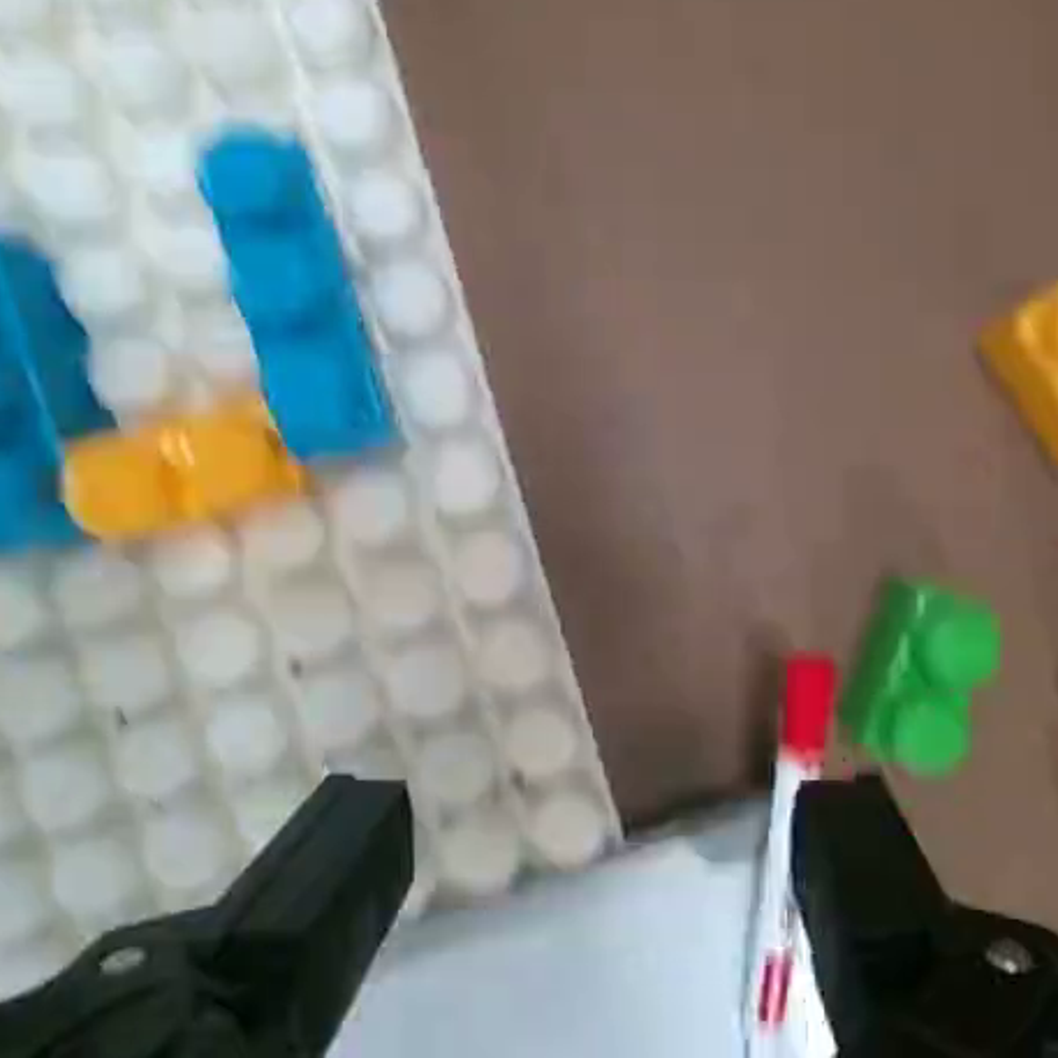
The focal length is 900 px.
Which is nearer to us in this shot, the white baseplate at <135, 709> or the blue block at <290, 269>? The blue block
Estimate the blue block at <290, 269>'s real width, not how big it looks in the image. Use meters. 0.031m
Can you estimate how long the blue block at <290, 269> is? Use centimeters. 9.5cm
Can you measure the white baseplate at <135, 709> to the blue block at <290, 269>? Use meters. 0.160m
